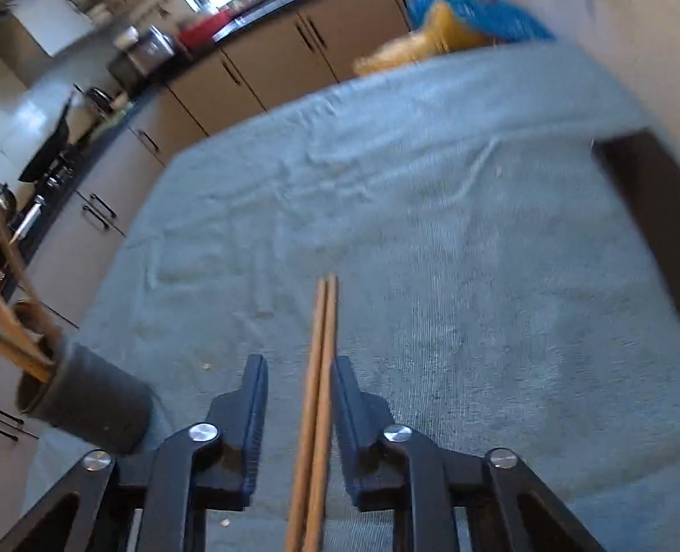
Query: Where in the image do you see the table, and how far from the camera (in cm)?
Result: column 472, row 250, 22.5 cm
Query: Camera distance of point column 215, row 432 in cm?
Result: 7.3
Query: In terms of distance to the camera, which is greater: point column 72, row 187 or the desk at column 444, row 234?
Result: point column 72, row 187
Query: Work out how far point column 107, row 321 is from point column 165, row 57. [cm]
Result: 147.4
